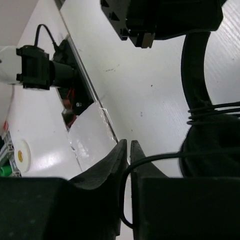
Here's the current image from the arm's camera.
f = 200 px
[request] Given the gripper's current pointing direction, how far ahead of the fingertips is the thin headband @ [194, 70]?
[reply] 6.2 cm.
[request] How far away is the round earcup @ [207, 167] from the hand's fingertips?
[reply] 6.0 cm.
[request] How far sideways must you move the gripper to be aligned with the thin headband @ [194, 70]?
[reply] 5.6 cm right.
